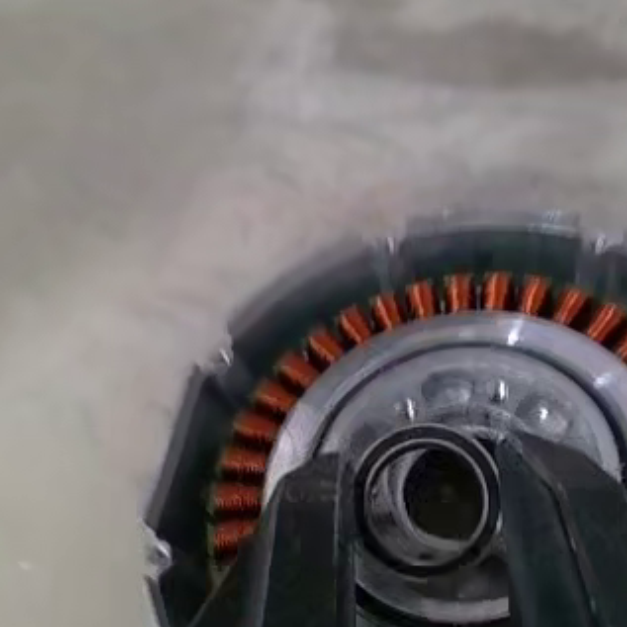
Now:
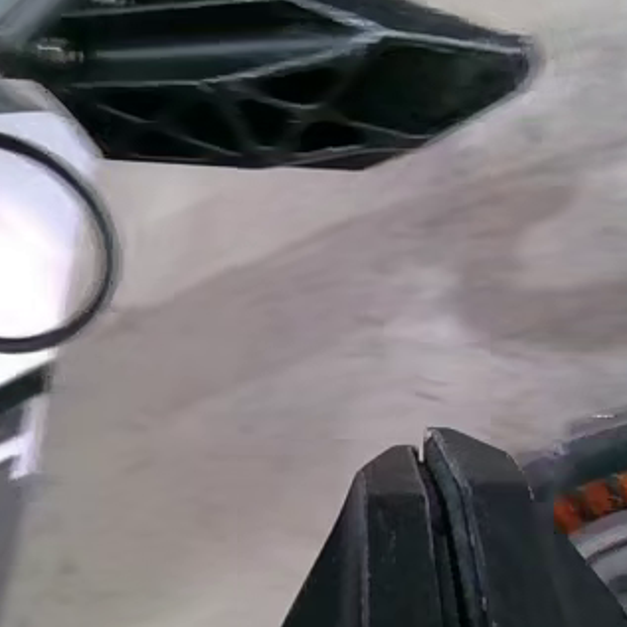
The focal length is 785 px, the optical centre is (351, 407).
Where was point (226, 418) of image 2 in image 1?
[64, 160]
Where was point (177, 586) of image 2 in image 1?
out of view
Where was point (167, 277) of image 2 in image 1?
out of view
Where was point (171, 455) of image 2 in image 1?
out of view
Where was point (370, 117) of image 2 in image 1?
out of view
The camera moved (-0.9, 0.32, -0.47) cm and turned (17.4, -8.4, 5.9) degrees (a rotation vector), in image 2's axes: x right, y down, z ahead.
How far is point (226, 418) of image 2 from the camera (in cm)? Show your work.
Same point in image 1: (64, 160)
Lens distortion: small
Without the rotation = (64, 160) rotated by (-17.4, 8.4, -5.9) degrees = (188, 433)
Disparity in x = 188 - 226 = -38 px
Pixels from centre = 188 - 351 = -163 px
Depth = (focal length * move right - pixels from centre * move ahead) / disparity = (785 * (-0.9) - (-163) * (-0.47)) / (-38) = (-706.5 - 76.61) / (-38) = -783.11 / (-38) = 20.6 cm
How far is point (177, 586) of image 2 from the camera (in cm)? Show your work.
Same point in image 1: out of view, so can't triangulate
Estimated depth: about 16.4 cm
